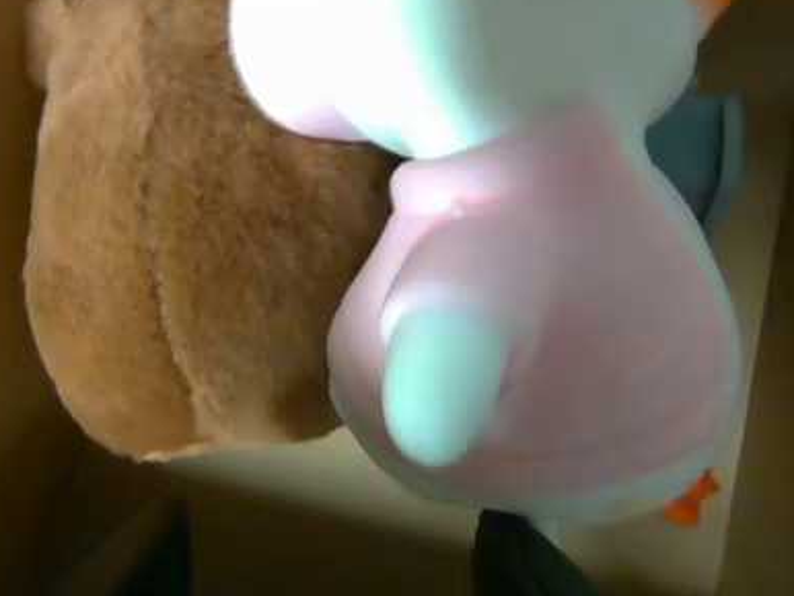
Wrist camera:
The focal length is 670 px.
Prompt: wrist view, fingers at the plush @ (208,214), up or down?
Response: up

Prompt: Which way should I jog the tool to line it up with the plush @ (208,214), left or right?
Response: left

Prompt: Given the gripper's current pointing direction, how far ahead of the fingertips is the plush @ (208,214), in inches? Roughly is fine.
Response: approx. 1 in

